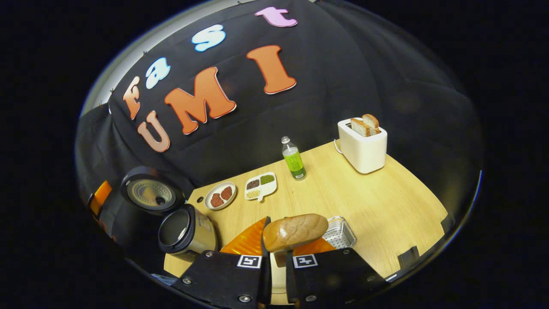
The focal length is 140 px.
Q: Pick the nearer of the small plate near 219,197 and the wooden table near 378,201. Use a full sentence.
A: Measured from the camera, the closer of the small plate near 219,197 and the wooden table near 378,201 is the wooden table.
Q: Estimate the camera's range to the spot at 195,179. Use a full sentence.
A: The camera is separated from the spot at 195,179 by 0.835 metres.
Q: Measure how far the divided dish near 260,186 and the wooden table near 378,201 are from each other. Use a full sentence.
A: The straight-line distance between the divided dish near 260,186 and the wooden table near 378,201 is 0.472 metres.
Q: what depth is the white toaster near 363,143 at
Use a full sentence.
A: From the lens, the white toaster near 363,143 is about 0.354 metres away.
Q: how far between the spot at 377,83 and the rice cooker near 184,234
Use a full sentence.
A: In the real scene, the spot at 377,83 and the rice cooker near 184,234 are separated by 1.136 metres, point to point.
